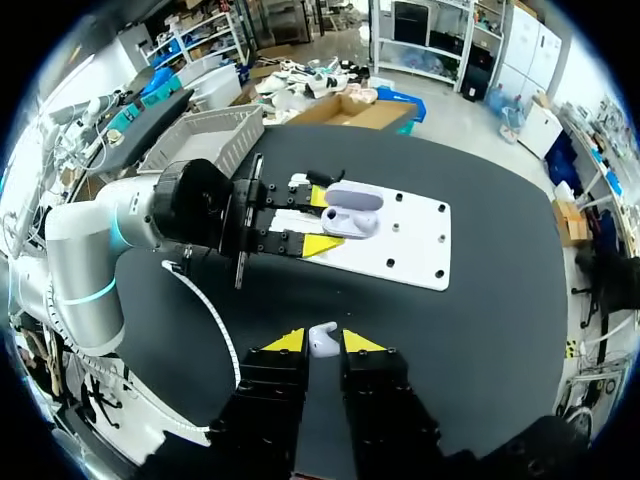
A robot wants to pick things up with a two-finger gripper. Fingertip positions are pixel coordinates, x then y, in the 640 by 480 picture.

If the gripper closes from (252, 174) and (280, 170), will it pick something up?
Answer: Yes

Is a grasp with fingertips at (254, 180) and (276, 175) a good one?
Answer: Yes

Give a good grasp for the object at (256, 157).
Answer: [[250, 180], [278, 179]]

